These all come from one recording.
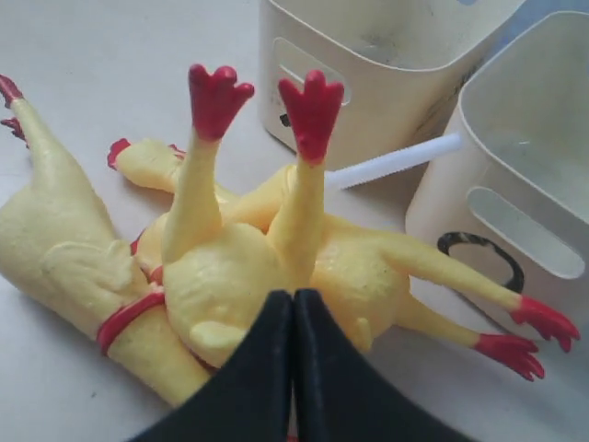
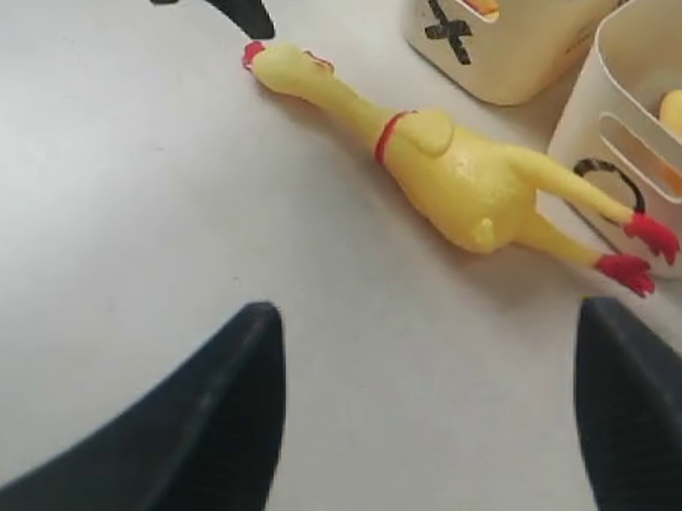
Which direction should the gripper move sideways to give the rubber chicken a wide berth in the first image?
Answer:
right
